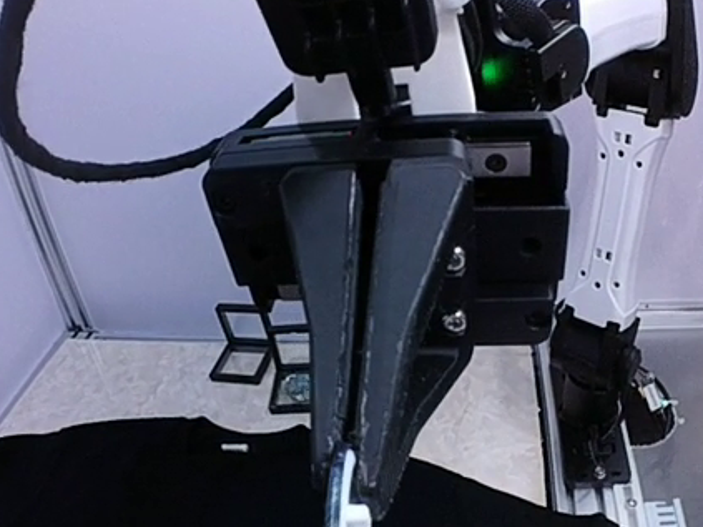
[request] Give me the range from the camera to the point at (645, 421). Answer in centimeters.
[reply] ~58.2 cm.
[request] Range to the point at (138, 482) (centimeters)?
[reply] ~58.7 cm.
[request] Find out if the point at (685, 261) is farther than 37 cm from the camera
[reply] Yes.
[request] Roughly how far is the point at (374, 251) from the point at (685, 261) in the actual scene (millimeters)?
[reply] ~748 mm.
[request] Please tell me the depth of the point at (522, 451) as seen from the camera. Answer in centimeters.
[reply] ~58.1 cm.
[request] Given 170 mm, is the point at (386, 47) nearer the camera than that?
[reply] Yes.
